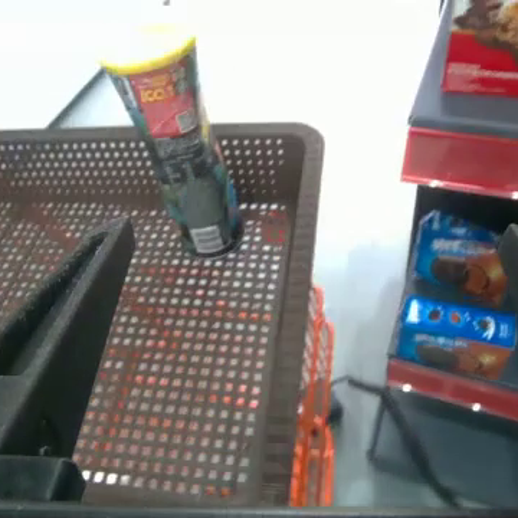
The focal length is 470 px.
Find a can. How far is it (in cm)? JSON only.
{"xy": [156, 74], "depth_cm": 29.7}
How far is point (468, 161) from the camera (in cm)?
33.4
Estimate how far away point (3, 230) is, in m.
0.515
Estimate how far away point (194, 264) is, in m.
0.456
